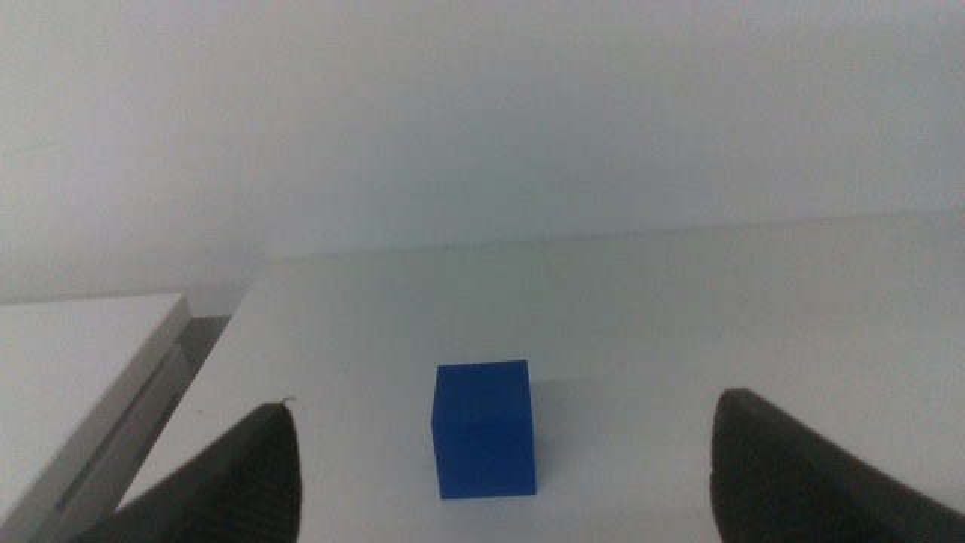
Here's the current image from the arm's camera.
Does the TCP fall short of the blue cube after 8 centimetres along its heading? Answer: yes
